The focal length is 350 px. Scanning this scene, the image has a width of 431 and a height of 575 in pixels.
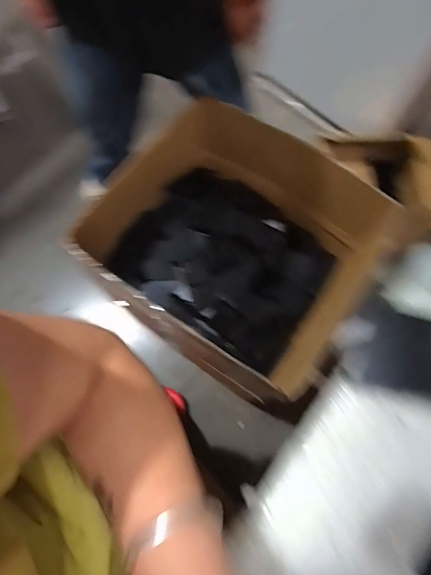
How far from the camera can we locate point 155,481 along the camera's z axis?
0.20 m

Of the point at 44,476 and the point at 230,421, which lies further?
the point at 230,421

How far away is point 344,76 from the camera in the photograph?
1.23m

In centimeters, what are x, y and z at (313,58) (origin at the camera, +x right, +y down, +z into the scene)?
(34.3, -80.4, 122.5)

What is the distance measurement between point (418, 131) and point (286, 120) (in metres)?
0.46

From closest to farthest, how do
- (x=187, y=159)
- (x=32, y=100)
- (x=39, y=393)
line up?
(x=39, y=393), (x=187, y=159), (x=32, y=100)

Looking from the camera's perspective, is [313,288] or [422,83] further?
[422,83]

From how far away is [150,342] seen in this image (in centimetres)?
103.3

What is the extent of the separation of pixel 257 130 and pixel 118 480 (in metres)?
0.75

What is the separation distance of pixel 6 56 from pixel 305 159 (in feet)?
4.34

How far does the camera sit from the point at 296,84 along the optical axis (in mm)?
1279

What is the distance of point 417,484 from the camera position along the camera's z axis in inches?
11.51

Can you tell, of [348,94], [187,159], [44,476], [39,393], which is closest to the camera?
[39,393]

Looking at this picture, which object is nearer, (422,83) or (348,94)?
(422,83)

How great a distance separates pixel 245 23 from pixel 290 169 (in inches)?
12.71

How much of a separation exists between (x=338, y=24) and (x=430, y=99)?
0.39 metres

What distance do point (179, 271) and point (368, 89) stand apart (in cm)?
94.5

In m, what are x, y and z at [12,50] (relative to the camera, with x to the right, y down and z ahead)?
(-0.793, -0.926, 1.346)

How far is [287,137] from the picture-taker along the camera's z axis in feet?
2.54

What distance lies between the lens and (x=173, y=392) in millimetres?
1029

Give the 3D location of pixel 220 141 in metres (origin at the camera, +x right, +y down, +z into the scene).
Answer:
(0.011, -0.332, 0.792)

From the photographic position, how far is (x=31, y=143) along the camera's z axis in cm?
150.8

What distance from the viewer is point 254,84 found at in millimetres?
1277
